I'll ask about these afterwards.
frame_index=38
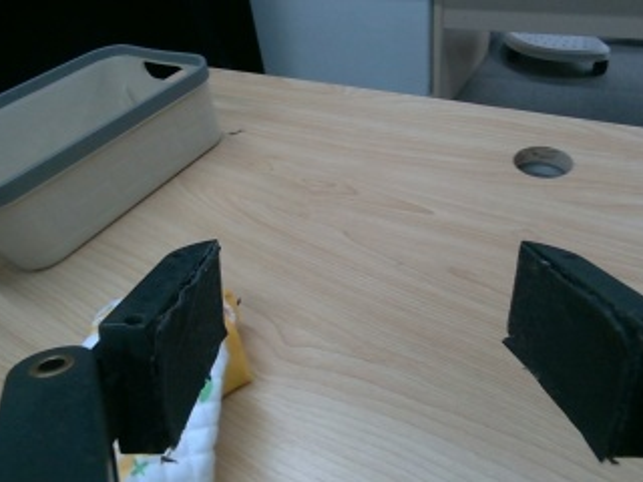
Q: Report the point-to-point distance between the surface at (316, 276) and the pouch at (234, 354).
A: Approximately 9.5 cm
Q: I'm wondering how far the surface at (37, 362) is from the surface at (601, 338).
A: Approximately 8.7 cm
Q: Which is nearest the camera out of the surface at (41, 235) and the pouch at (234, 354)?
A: The pouch at (234, 354)
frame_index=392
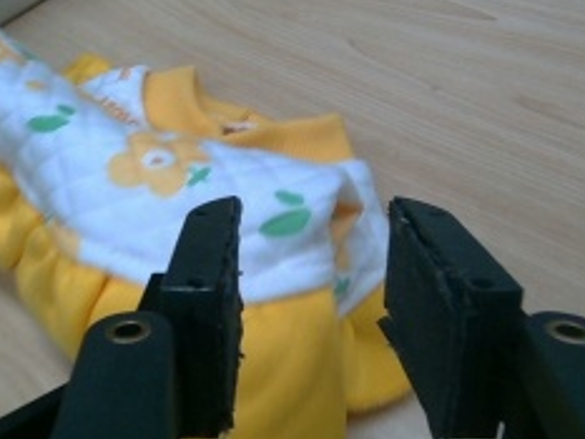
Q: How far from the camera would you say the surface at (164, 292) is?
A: Approximately 7.1 cm
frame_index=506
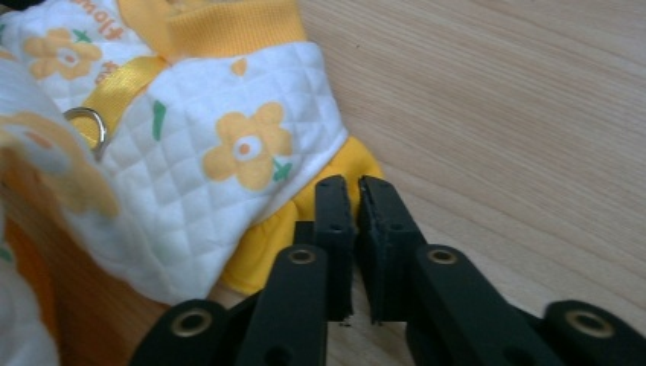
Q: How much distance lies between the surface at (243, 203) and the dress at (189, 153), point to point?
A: Approximately 2.2 cm
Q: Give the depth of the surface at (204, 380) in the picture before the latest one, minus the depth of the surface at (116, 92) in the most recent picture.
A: -4.0 cm
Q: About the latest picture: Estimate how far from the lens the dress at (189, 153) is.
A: Approximately 9.3 cm
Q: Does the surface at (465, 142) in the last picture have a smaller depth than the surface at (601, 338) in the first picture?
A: No
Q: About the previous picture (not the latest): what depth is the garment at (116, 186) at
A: Approximately 15.9 cm
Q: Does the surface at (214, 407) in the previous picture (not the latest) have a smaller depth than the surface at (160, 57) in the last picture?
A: Yes
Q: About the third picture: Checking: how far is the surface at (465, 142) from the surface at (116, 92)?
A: Approximately 12.7 cm
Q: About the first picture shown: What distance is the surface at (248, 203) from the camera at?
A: Approximately 40.7 cm
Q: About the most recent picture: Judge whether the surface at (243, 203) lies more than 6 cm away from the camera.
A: Yes
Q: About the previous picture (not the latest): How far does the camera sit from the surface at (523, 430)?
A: Approximately 7.0 cm
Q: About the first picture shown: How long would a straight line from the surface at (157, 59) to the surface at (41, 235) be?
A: Approximately 25.3 cm
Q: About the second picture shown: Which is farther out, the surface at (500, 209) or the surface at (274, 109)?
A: The surface at (274, 109)
